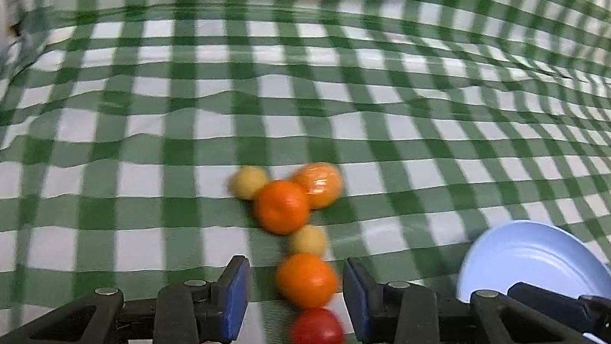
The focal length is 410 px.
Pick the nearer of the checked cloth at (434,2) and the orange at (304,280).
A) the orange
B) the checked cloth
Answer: A)
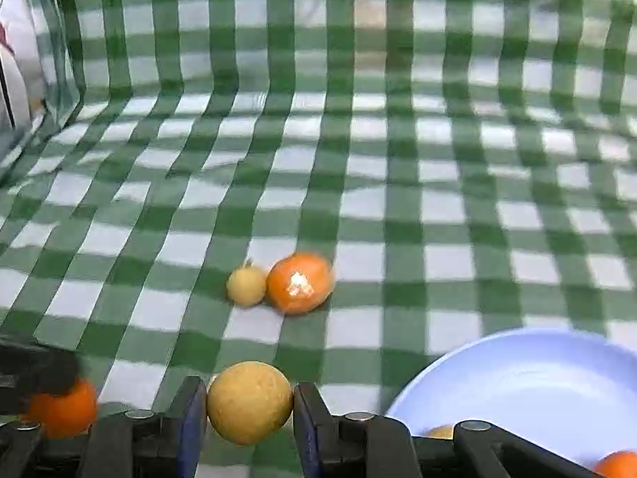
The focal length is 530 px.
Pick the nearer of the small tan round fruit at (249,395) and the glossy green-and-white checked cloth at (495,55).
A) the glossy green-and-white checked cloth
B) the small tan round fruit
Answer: B)
